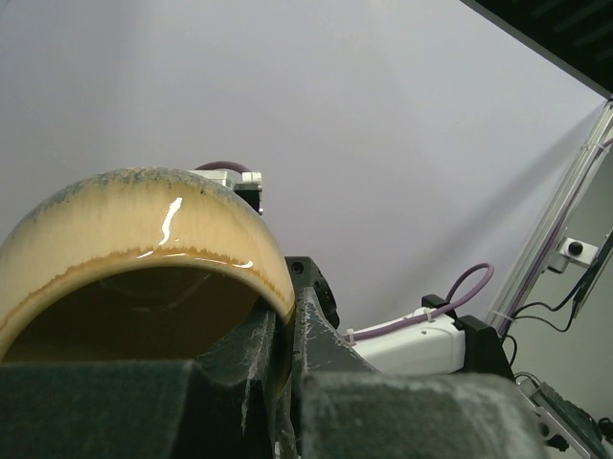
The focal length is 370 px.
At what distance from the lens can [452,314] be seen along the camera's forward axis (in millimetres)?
425

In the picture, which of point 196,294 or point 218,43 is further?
point 218,43

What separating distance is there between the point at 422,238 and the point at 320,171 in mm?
231

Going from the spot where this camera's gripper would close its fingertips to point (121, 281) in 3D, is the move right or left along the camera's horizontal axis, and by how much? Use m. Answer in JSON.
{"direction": "left", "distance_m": 0.069}

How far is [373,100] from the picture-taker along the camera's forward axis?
0.670m

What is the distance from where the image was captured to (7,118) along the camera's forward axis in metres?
0.642

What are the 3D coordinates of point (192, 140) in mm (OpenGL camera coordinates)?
(-211, 166, -663)

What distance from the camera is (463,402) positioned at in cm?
3.1

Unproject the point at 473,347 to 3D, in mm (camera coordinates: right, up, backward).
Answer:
(169, -120, -386)

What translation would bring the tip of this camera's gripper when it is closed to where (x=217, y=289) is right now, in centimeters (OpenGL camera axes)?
(-3.1, 0.1, -0.8)

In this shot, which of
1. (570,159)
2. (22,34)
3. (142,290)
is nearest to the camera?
(142,290)

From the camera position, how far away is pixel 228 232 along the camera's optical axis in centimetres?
10.5

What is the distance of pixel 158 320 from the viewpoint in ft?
0.510

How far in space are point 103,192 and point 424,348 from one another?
0.357 metres

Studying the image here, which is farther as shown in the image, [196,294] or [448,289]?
[448,289]

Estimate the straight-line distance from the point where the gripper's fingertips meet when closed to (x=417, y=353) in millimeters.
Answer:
280

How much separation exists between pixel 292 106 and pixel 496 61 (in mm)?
379

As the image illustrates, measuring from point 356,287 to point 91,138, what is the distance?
1.801ft

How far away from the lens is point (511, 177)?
0.704m

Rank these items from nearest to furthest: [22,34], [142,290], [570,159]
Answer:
[142,290] < [22,34] < [570,159]

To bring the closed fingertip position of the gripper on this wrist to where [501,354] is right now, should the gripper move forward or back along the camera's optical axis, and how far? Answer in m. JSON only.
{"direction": "forward", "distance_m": 0.244}

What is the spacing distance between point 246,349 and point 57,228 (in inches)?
2.26

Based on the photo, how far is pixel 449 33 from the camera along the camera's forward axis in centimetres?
66.0

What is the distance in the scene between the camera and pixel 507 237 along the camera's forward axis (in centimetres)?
71.9

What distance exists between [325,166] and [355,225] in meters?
0.121

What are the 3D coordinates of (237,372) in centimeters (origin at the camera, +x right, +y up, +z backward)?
(-1.4, -2.6, -7.0)
